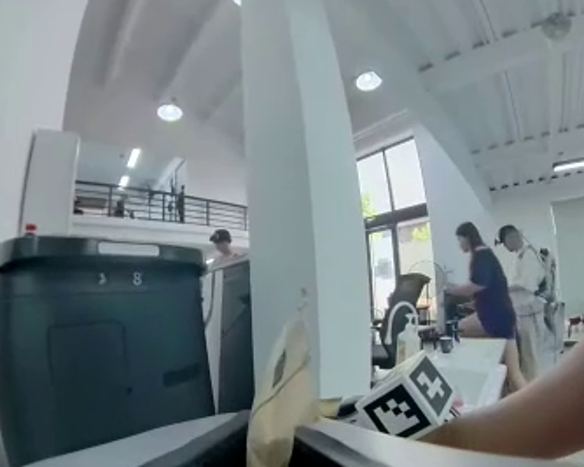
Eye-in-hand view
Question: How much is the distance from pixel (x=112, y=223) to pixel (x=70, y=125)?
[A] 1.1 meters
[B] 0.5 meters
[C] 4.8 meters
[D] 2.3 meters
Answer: [D]

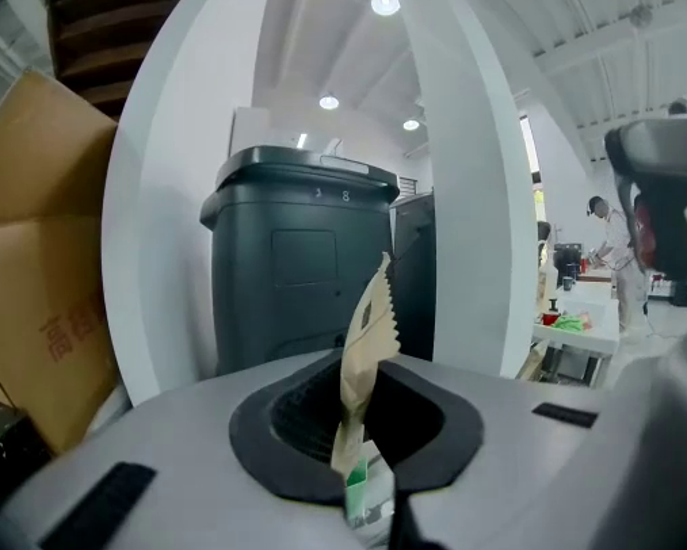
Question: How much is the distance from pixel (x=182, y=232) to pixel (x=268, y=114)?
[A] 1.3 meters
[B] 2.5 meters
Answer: [A]

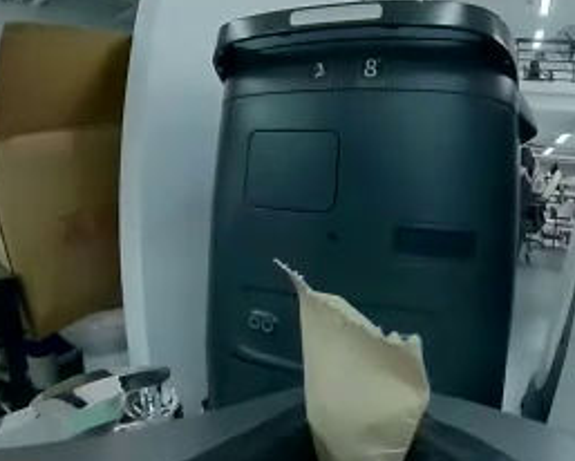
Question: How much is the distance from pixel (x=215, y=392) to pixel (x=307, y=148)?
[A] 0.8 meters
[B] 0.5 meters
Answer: [B]

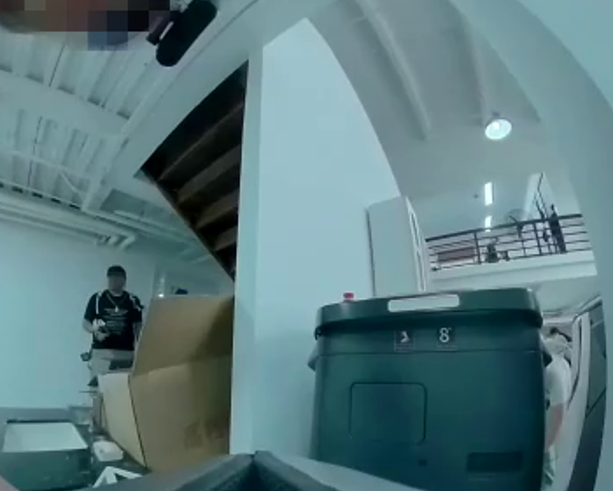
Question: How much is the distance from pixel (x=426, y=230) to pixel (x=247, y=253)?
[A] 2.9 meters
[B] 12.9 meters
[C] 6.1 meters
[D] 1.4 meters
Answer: [C]

